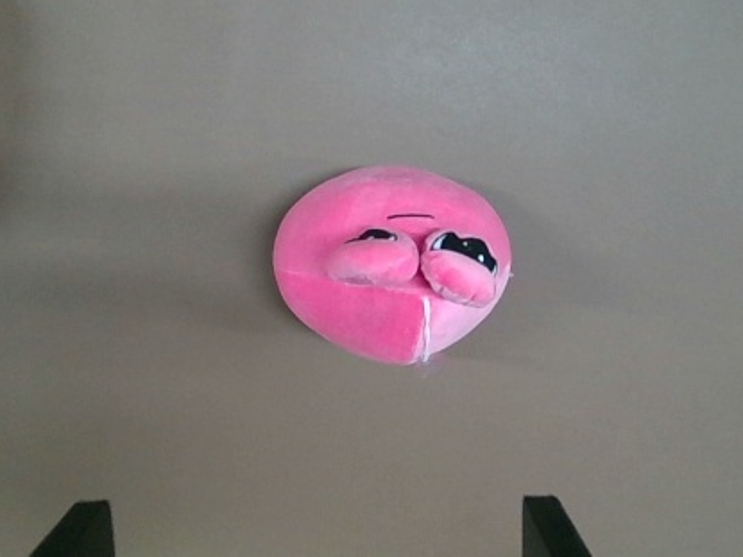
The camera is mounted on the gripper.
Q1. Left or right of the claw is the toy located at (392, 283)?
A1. Right

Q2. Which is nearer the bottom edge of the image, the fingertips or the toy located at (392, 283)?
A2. The fingertips

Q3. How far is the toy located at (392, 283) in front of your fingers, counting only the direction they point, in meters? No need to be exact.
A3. 0.29 meters

